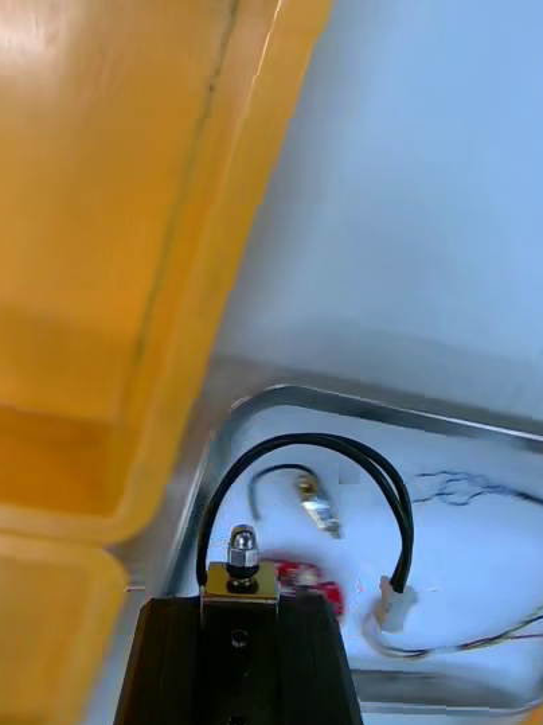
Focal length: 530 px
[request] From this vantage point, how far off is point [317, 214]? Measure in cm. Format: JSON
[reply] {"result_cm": 25}
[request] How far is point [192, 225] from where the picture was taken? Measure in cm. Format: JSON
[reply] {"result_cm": 20}
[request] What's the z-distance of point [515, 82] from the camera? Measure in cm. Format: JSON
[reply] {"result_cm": 25}
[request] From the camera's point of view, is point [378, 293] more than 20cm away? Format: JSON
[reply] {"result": true}
